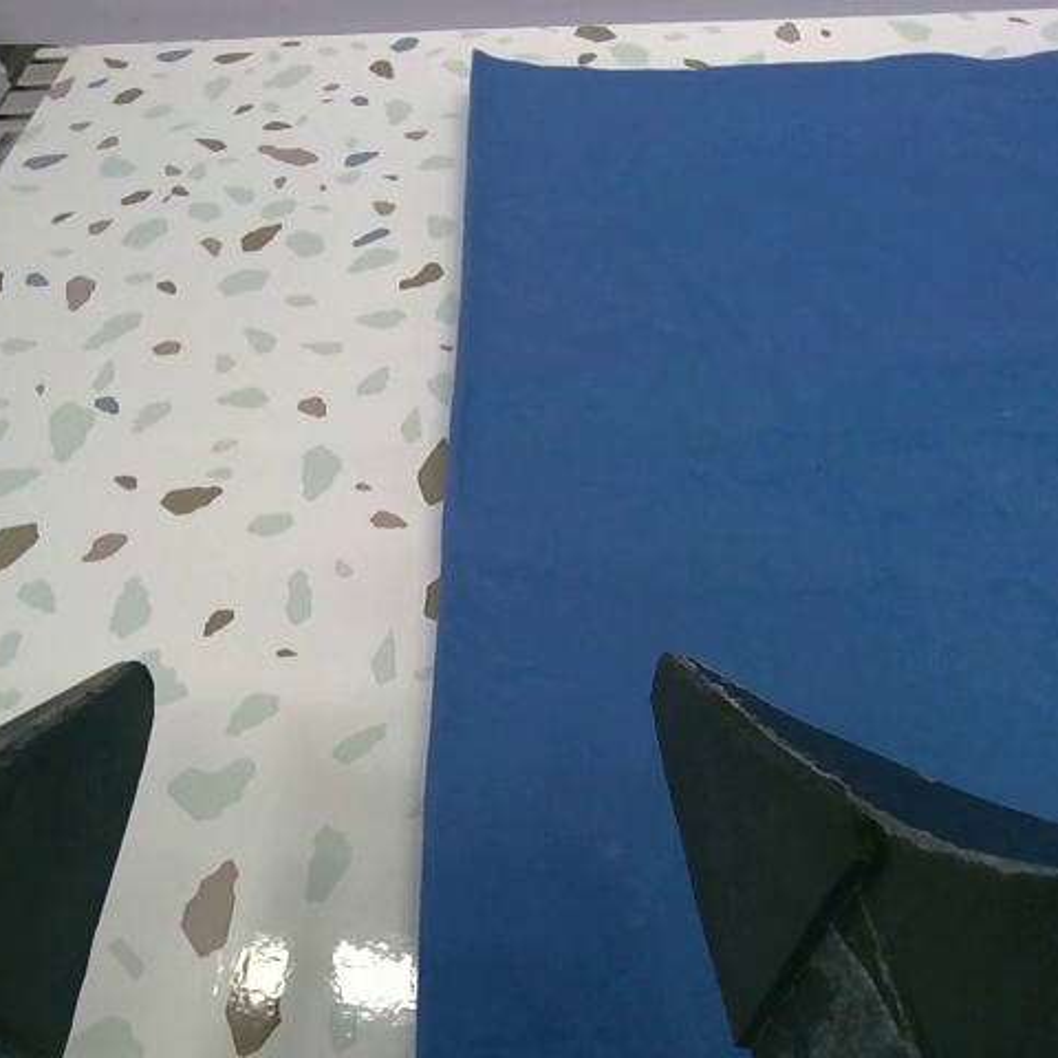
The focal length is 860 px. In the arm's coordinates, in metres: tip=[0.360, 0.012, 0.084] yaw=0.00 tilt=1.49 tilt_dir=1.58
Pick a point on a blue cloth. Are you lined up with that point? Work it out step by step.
Blue cloth: at (799, 408)
Where the gripper would land, going straight down: (442, 817)
Offset right in the picture ≈ 0.113 m
Offset up in the picture ≈ 0.125 m
Picture right, in the arm's axes = (cos(yaw), sin(yaw)) = (cos(0.00), sin(0.00)) = (1.000, 0.000)
Picture up, in the arm's axes = (-sin(yaw), cos(yaw)) = (0.000, 1.000)
Move = offset right · picture right + offset up · picture up = 0.113 · (1.000, 0.000) + 0.125 · (0.000, 1.000) = (0.113, 0.125) m
Target = tip + move = (0.360, 0.012) + (0.113, 0.125) = (0.473, 0.137) m
Distance to move = √(0.113² + 0.125²) = 0.169 m
Lined up (within 0.02 m)? 0.169 ≥ 0.02, so no
